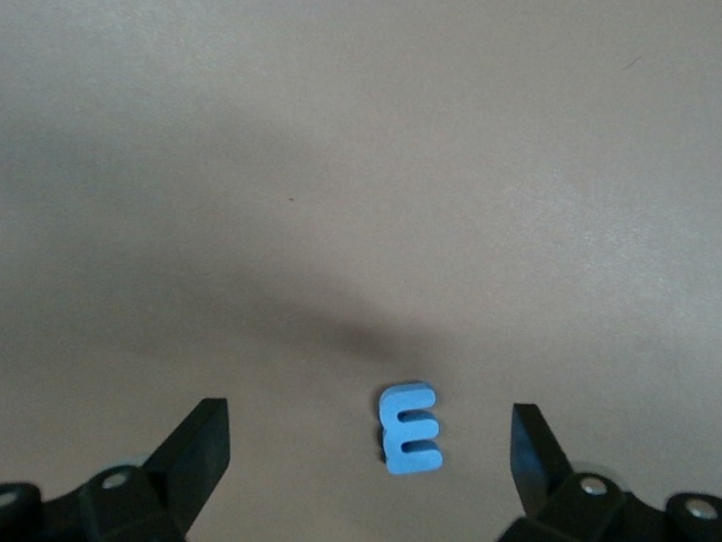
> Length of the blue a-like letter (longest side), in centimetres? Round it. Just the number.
4
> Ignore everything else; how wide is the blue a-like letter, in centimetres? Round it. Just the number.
2
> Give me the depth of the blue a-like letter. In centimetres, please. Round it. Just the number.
21
